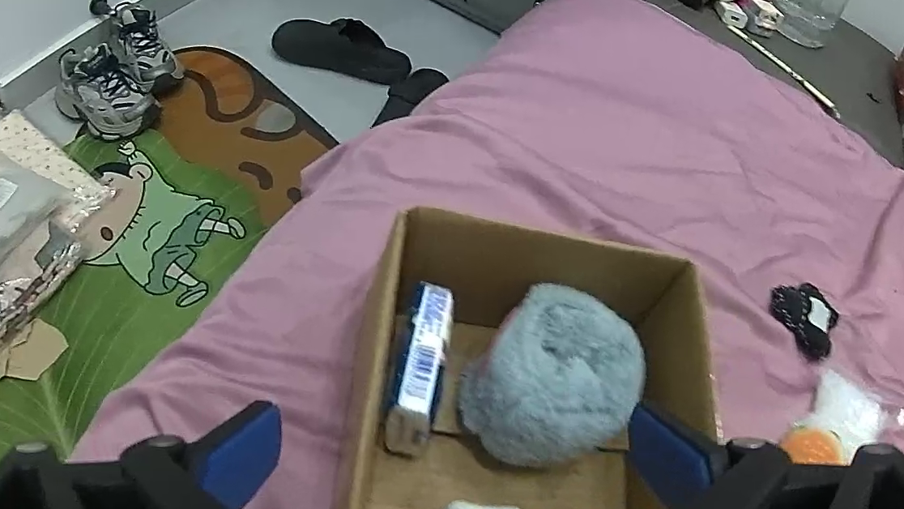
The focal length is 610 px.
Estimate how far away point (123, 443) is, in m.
0.28
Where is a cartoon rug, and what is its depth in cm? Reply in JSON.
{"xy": [164, 211], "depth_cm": 89.4}
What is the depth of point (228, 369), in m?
0.31
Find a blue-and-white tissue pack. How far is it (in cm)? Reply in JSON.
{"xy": [420, 365], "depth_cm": 27.8}
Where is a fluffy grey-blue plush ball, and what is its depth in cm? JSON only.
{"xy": [553, 378], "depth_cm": 27.4}
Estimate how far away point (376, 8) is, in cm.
131.9
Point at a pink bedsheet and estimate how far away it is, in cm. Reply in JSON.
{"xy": [626, 131], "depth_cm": 48.4}
